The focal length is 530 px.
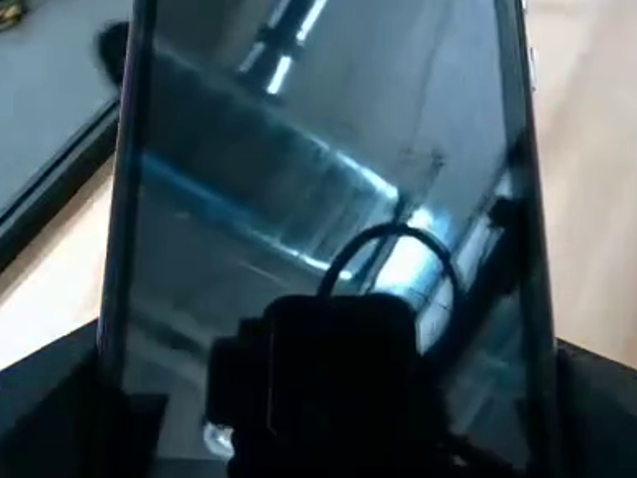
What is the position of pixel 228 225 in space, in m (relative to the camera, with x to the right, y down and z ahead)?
(-0.015, -0.002, 0.087)

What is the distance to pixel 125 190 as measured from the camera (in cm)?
8.6

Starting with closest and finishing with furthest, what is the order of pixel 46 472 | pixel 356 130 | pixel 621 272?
pixel 46 472
pixel 356 130
pixel 621 272

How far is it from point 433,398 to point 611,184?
26.5 cm

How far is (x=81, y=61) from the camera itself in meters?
1.888

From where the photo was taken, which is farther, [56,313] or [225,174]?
[56,313]

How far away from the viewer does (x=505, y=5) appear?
0.105 m

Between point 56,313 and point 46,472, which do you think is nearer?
point 46,472

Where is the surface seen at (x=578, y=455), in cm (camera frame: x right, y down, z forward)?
(3.8, 3.2, 8.2)

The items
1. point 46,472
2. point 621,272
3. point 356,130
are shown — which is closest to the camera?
point 46,472

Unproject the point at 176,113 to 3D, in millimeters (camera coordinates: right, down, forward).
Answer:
(-25, -22, 91)

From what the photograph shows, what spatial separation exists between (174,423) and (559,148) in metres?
0.303

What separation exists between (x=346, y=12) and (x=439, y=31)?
1.8cm

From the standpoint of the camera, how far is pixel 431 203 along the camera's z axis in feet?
0.303

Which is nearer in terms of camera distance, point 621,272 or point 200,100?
point 200,100

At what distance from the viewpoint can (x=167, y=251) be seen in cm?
8.4

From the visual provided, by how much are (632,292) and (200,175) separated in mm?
242

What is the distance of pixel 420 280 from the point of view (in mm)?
87

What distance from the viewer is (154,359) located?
79 millimetres

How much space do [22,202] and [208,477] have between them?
34.1 cm

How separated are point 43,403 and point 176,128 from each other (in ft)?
0.161

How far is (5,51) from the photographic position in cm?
201.6

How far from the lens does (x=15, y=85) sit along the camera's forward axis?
6.138ft
